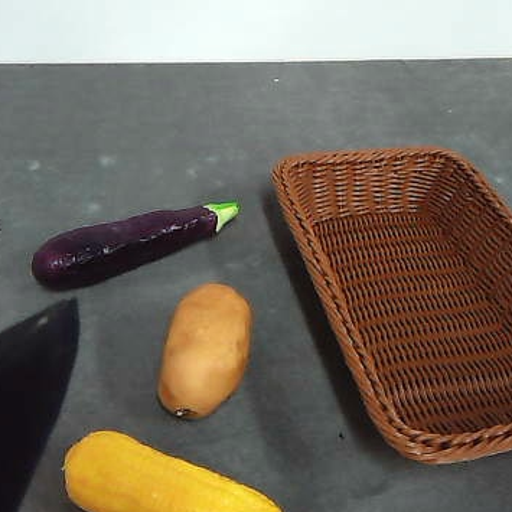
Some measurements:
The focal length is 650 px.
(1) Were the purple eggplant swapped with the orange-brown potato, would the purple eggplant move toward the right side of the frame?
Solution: yes
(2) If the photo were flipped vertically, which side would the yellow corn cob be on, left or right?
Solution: left
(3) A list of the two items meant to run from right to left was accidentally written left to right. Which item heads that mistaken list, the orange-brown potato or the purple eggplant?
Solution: the purple eggplant
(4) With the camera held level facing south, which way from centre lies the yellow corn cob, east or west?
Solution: east
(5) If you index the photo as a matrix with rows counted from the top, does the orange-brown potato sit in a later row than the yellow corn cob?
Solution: no
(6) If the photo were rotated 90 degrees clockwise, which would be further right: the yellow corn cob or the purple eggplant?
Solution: the purple eggplant
